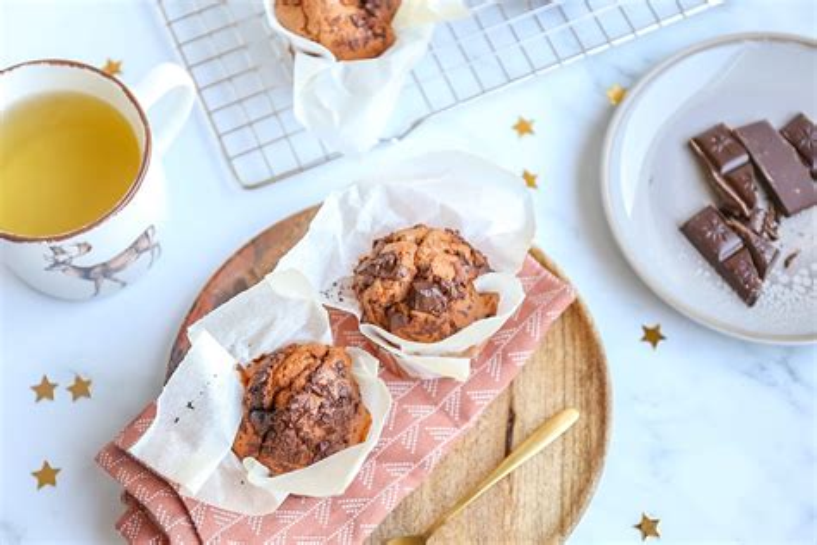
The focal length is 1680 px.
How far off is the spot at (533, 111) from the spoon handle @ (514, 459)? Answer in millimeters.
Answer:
200 mm
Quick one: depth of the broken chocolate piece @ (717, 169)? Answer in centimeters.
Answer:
88.8 cm
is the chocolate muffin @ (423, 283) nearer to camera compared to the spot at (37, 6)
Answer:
yes
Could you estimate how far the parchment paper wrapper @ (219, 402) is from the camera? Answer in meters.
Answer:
0.781 m
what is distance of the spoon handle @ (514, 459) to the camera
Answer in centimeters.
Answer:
81.9 cm
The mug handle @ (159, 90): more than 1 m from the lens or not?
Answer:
no
